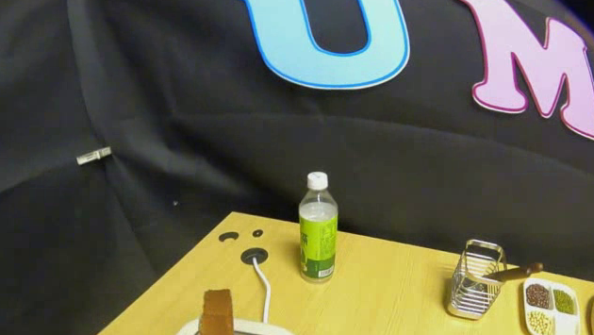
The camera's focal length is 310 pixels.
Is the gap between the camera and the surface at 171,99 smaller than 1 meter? Yes.
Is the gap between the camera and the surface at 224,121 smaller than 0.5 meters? No.
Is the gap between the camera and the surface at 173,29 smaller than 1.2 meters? Yes.
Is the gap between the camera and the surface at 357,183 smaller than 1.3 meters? Yes.
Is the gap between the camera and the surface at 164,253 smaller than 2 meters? Yes.
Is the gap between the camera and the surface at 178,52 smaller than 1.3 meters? Yes.
